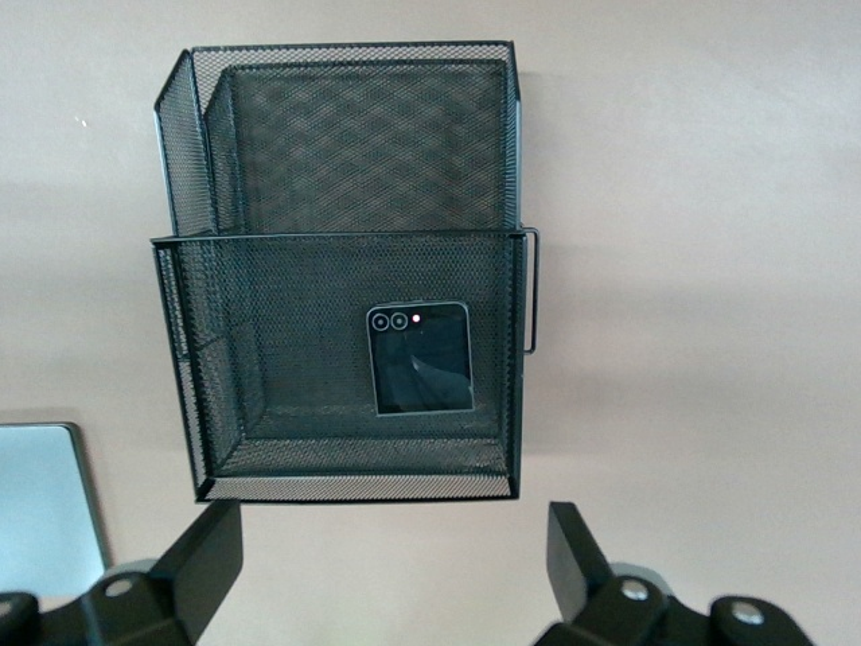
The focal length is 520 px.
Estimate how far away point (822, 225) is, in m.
0.483
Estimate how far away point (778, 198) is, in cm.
47.7
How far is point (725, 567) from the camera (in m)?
0.585
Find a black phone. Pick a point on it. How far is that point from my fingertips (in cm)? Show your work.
Where the fingertips would meet: pixel (399, 514), depth ≈ 16.4 cm
Black phone: pixel (417, 339), depth ≈ 36.9 cm
Forward = object depth - fingertip depth = 36.9 - 16.4 = 20.5 cm
Right of the fingertips ≈ -0.1 cm
Down from the fingertips ≈ -4.9 cm
Straight-line distance = sqrt(forward^2 + right^2 + down^2) = sqrt(20.5^2 + (-0.1)^2 + (-4.9)^2) = 21.1 cm
